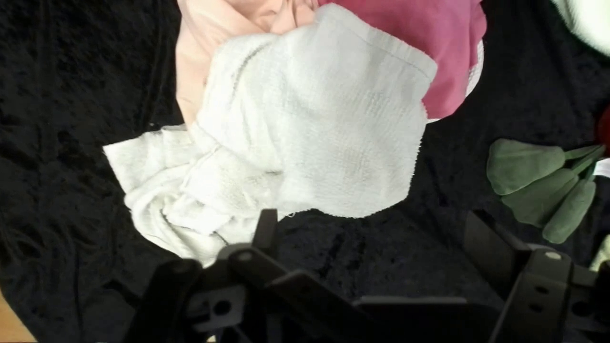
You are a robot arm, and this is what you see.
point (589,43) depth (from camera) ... 36.2 centimeters.
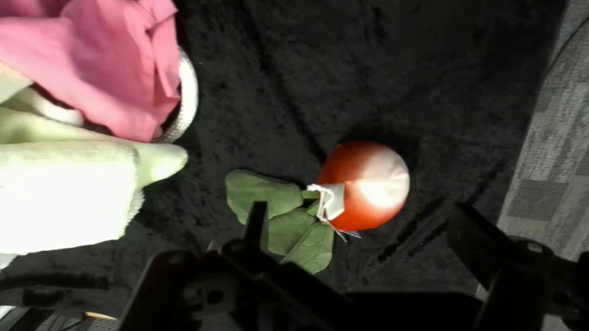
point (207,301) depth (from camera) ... 11.3 centimeters.
